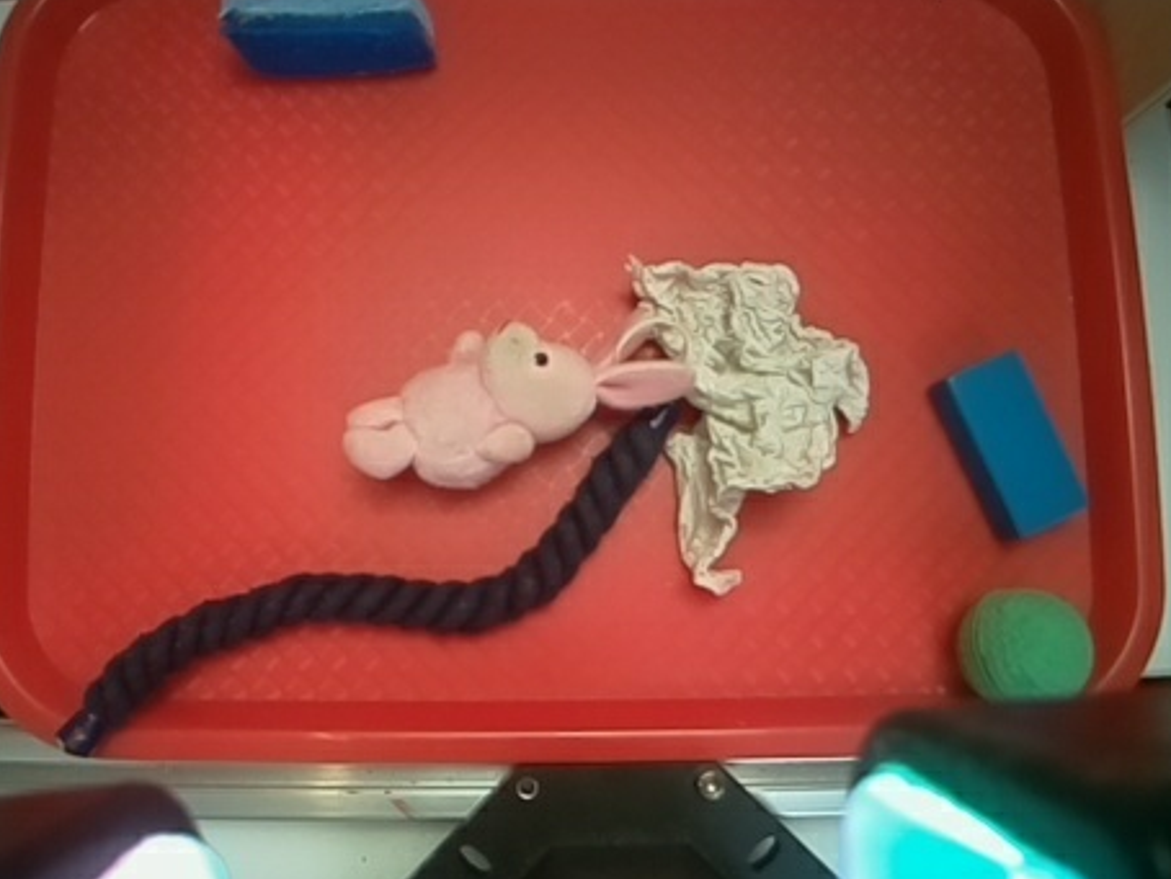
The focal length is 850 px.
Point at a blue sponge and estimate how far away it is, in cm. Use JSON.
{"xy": [326, 32], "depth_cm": 28.1}
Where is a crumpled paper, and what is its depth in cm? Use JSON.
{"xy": [751, 393], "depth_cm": 26.6}
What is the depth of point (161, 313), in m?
0.30
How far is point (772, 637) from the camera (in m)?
0.29
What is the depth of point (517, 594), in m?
0.28
